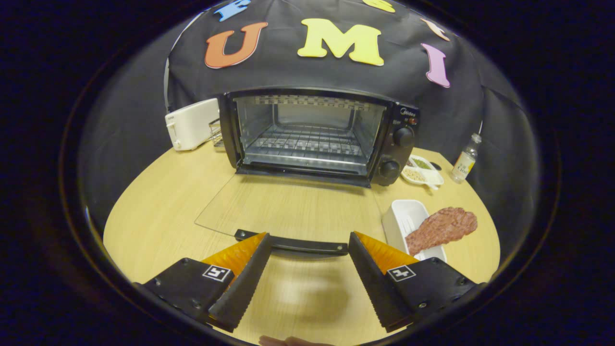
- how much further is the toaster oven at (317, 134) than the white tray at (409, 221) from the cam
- 0.176 metres
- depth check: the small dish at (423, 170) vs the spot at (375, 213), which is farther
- the small dish at (423, 170)
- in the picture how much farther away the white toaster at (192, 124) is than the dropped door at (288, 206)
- 0.094 metres
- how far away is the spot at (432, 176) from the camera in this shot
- 0.339 metres
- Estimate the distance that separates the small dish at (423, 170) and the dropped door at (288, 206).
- 0.377 metres
